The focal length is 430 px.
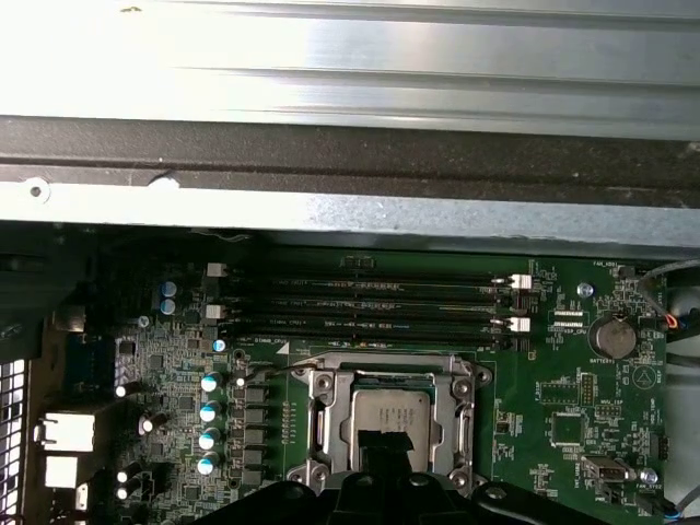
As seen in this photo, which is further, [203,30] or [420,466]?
[203,30]

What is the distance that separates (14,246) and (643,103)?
31.9 centimetres

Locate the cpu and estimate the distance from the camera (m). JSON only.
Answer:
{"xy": [391, 413], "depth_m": 0.214}

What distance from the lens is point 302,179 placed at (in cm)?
7.7

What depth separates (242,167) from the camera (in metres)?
0.08

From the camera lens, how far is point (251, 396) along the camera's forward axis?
21.6 cm

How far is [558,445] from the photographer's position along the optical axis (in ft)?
0.73

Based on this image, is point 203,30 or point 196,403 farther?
point 203,30

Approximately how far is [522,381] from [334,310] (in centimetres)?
10.4

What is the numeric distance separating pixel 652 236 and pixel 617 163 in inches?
0.58

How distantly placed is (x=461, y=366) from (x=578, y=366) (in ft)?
0.20

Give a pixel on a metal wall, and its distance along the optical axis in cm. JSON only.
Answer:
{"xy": [350, 201], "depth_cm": 7.6}

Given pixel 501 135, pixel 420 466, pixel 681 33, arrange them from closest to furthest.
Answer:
pixel 501 135 < pixel 420 466 < pixel 681 33

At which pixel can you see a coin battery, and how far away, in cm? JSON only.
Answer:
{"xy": [613, 338], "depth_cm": 21.7}

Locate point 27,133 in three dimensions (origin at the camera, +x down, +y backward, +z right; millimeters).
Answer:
(-24, -75, -57)

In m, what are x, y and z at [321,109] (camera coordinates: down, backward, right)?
(-0.094, -0.257, -0.017)

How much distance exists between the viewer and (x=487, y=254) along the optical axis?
22.2 centimetres

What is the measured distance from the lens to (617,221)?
3.01 inches

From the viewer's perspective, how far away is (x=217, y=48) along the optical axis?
255 mm

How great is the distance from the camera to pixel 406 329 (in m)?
0.22
